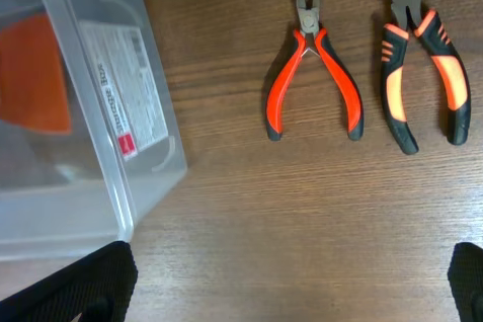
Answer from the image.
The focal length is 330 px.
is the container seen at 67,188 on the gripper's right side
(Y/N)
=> N
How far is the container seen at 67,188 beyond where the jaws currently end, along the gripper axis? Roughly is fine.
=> 20cm
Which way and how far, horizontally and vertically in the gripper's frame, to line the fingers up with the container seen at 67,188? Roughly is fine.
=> 22cm left / 11cm down
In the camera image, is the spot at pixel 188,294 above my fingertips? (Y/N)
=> N
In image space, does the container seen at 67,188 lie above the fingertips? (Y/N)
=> Y
